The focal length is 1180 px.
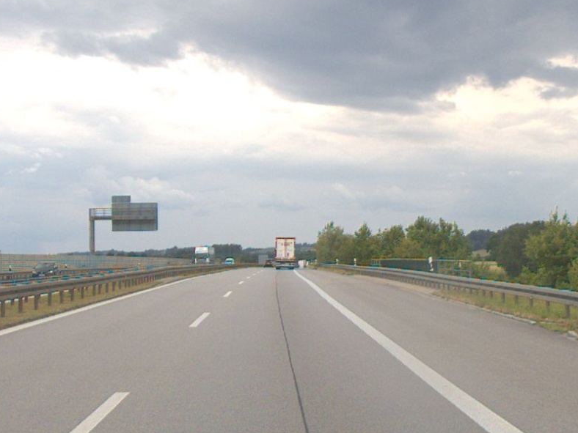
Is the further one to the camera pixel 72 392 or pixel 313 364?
pixel 313 364

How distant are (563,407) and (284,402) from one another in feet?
9.37

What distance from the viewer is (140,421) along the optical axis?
10.9 metres

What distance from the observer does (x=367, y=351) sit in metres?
18.9

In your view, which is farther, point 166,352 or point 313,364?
point 166,352

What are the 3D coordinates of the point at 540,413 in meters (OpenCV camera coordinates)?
(2.45, 1.83, 11.46)

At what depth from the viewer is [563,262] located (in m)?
44.0

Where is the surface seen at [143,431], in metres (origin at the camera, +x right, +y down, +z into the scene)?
(-1.25, 1.77, 10.17)

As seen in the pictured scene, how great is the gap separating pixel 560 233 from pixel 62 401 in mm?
33940

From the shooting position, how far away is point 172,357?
58.2 feet

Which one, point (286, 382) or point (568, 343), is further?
point (568, 343)

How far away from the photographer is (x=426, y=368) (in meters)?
16.0

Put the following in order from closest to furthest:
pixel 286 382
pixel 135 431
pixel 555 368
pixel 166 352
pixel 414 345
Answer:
pixel 135 431 < pixel 286 382 < pixel 555 368 < pixel 166 352 < pixel 414 345

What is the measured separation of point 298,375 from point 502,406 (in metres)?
3.66

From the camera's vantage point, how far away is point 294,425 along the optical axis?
1064 centimetres

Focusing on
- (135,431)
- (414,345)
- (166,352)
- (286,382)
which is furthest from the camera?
(414,345)

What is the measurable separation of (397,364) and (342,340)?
4.39 m

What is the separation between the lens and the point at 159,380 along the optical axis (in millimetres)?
14461

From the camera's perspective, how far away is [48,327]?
81.4ft

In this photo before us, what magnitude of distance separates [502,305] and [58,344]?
15.1 metres

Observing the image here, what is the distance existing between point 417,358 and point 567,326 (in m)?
8.10

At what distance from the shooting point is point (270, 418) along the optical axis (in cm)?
1104

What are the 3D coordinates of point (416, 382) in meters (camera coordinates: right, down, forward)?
(1.54, 1.92, 14.31)
